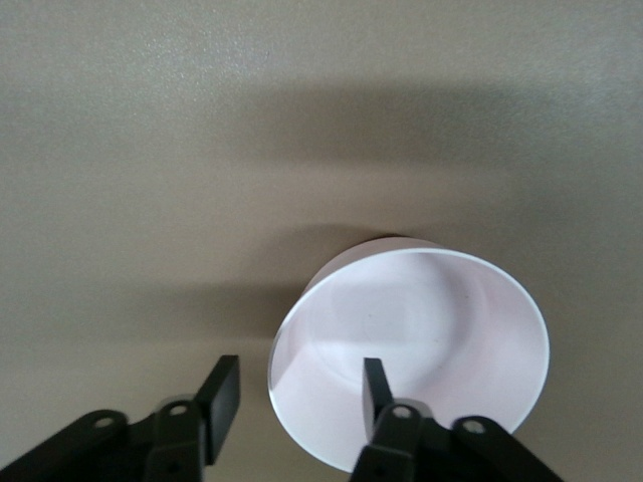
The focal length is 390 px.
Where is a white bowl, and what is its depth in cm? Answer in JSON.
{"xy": [456, 331], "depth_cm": 20.6}
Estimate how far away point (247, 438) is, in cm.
23.0
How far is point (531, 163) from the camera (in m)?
0.179
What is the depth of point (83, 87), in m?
0.163
